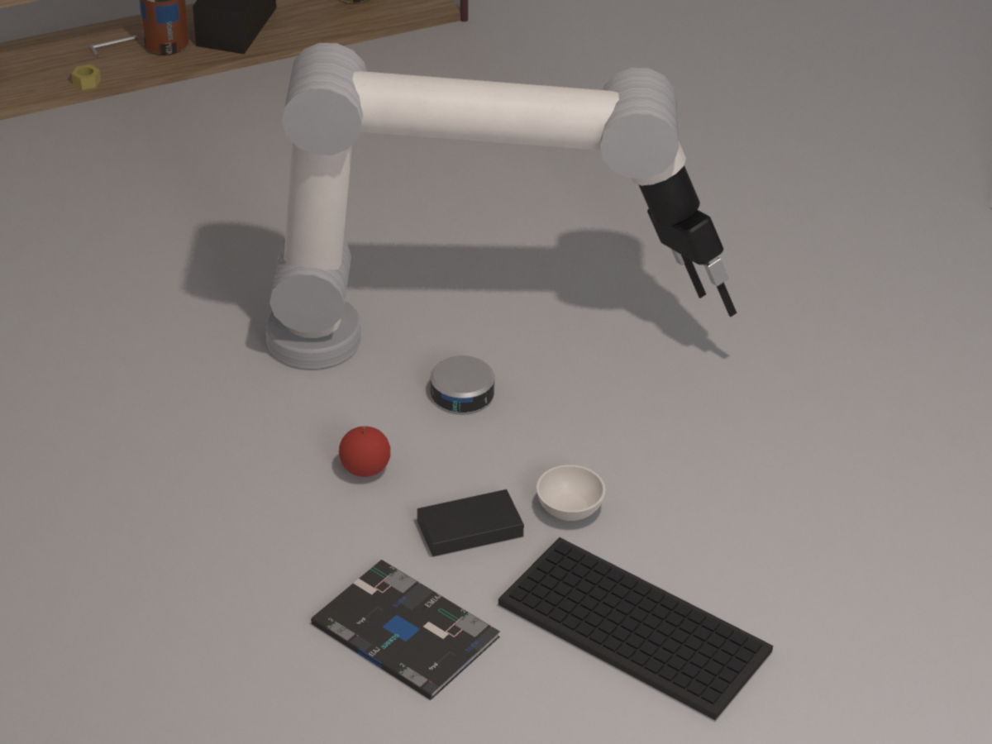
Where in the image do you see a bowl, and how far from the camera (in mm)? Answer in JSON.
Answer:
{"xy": [570, 492], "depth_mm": 2662}

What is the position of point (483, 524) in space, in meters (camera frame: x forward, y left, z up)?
(2.590, 0.016, -0.187)

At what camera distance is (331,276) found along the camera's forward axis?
276.7 centimetres

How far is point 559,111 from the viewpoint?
2631mm

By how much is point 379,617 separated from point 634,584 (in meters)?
0.307

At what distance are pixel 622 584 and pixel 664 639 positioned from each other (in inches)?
3.91

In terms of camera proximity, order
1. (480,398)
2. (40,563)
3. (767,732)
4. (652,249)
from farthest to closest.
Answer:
1. (652,249)
2. (480,398)
3. (40,563)
4. (767,732)

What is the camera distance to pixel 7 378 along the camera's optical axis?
2816 mm

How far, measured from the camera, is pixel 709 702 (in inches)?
94.12

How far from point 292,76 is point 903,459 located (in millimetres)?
922

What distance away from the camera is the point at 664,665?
2433 millimetres

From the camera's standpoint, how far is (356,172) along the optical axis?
319.6 cm

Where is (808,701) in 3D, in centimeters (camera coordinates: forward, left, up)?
(241.4, -35.7, -37.6)

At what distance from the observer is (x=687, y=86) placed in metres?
3.397

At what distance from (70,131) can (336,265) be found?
69.8cm

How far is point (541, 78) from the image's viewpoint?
11.179 ft

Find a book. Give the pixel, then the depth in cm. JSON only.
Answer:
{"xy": [406, 628], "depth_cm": 247.3}

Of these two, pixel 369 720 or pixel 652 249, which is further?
pixel 652 249

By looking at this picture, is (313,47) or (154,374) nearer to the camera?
(313,47)
